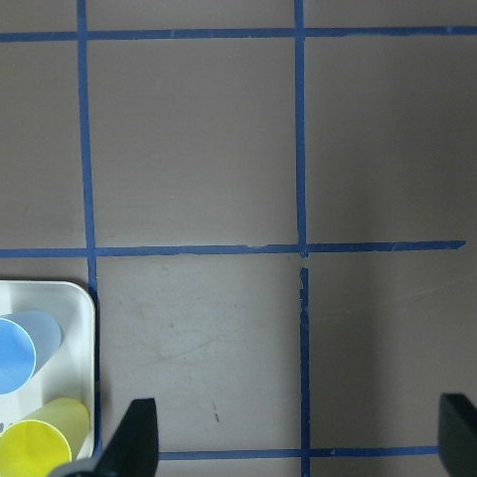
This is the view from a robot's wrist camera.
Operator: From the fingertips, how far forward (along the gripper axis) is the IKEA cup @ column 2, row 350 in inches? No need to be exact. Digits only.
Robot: 12
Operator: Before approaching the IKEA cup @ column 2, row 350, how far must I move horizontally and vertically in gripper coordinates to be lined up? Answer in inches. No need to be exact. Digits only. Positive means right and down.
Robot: (-11, 4)
